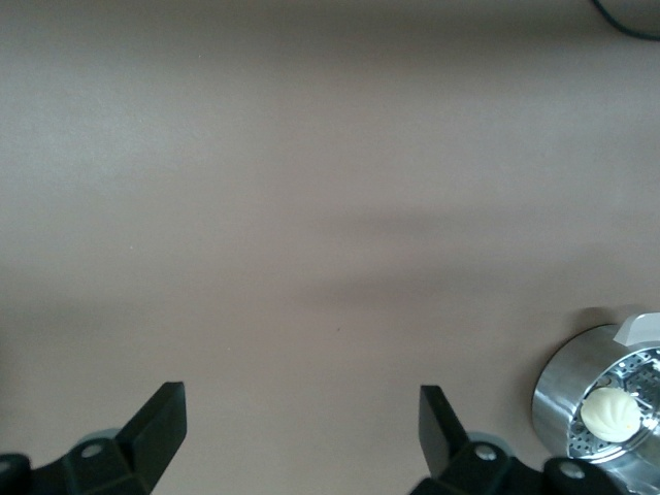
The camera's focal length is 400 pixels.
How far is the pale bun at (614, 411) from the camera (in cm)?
59.3
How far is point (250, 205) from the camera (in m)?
0.485
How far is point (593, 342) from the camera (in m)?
0.555
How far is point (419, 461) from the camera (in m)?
0.596
